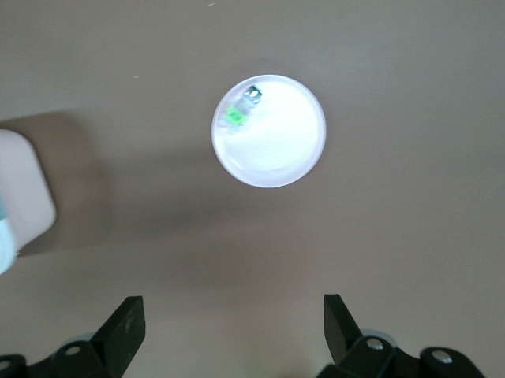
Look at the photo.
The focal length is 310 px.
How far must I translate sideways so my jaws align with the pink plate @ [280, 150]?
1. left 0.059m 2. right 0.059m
2.
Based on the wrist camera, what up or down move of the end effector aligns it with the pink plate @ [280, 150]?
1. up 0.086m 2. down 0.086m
1.
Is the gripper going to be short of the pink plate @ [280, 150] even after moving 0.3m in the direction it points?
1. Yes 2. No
1.
